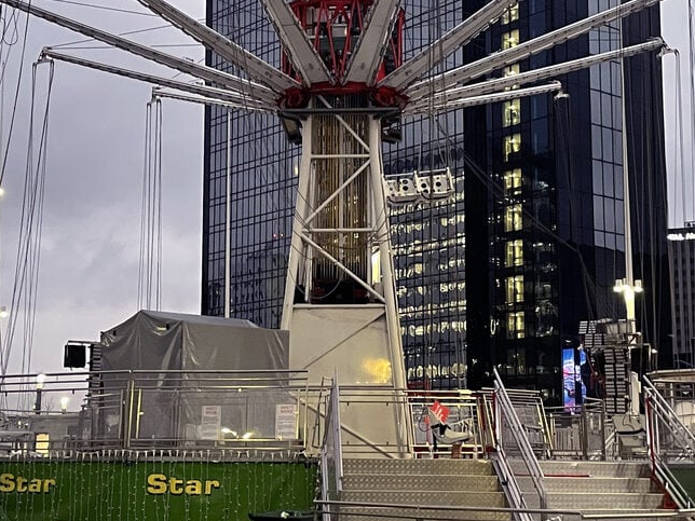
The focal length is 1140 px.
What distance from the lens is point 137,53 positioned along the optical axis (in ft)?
83.9

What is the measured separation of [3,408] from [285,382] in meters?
4.64

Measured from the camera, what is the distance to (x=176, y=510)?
17.3 m

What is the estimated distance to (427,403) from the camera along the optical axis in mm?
21684

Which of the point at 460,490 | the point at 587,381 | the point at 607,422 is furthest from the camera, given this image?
the point at 587,381

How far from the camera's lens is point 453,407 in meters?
23.3

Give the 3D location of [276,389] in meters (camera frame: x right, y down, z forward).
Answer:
(-1.08, 1.97, 17.40)

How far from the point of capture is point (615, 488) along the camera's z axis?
57.0ft

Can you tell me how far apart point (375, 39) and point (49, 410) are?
418 inches

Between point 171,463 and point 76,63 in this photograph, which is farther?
point 76,63

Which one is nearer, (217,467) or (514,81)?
(217,467)

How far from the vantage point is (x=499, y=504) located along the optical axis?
16275 millimetres

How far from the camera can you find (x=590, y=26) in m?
25.0

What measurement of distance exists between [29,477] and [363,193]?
35.8ft

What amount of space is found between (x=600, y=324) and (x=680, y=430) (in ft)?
46.5

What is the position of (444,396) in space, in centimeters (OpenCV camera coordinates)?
(176, 249, 2097)

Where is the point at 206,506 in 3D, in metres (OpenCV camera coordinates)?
(-2.13, 3.72, 17.21)

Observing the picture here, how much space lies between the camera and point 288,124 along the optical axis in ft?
91.9

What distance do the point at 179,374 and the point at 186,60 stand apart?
30.3 ft

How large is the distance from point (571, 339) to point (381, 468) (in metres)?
64.7

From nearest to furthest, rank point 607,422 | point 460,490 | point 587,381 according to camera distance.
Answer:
point 460,490 → point 607,422 → point 587,381

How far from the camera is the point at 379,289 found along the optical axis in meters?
26.5

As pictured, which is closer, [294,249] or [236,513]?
[236,513]
